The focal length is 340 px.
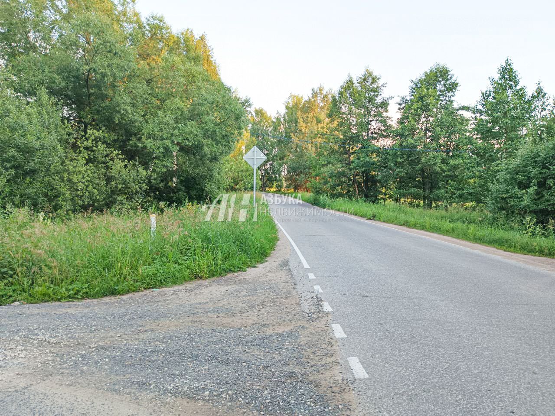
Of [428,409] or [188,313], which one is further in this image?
[188,313]

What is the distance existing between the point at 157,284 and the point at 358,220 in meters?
16.6

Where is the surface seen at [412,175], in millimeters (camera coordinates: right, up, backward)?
(12042, 2871, -29781)

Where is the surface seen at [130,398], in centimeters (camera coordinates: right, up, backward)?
(-126, -163, -288)

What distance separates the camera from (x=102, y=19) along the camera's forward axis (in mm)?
17656

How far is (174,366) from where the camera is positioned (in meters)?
3.39

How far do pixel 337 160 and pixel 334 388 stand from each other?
34.3m

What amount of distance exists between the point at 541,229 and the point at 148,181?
20567mm

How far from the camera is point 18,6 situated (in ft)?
62.3

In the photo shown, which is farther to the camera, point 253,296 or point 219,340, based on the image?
point 253,296

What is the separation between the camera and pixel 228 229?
31.9ft

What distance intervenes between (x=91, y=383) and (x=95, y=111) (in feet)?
63.8

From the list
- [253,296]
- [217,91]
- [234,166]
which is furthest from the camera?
[234,166]

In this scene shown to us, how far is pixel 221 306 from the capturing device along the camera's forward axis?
537 cm

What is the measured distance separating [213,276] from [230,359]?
390 centimetres

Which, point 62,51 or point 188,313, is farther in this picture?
point 62,51

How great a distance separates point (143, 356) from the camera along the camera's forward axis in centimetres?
362

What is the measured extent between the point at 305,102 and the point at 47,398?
62208mm

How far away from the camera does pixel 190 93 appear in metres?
23.3

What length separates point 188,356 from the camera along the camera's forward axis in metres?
3.61

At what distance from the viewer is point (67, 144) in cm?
1662

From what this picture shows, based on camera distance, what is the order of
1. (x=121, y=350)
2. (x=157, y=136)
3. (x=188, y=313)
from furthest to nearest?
(x=157, y=136) > (x=188, y=313) > (x=121, y=350)

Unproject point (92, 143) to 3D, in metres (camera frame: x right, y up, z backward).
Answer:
(-9.72, 3.38, -17.61)
